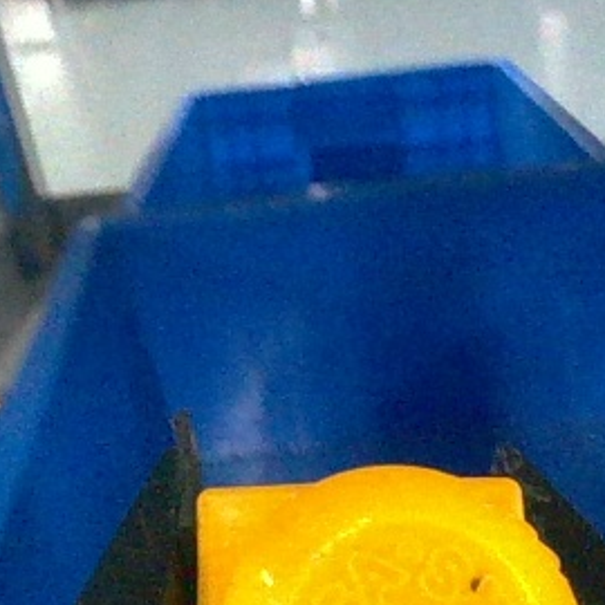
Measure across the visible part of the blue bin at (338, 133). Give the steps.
Real size: about 33.9 cm
Endpoints: (154, 155), (562, 107)
Size in the image = sqrt((562 - 154)^2 + (155 - 107)^2) = 411 px
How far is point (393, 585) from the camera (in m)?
0.068
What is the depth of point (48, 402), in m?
0.372
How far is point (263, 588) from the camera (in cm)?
7.0
